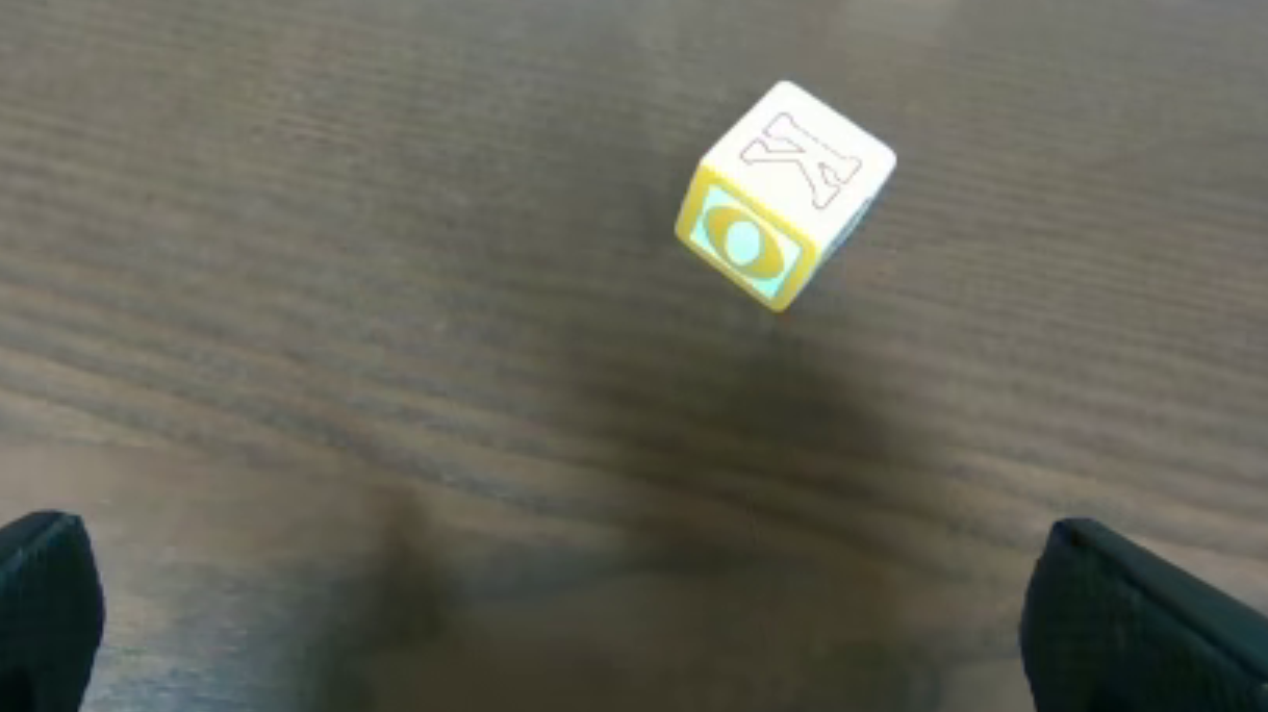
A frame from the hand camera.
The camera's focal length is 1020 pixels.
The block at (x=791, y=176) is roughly 0.031 m across.
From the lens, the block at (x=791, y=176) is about 0.201 m away.
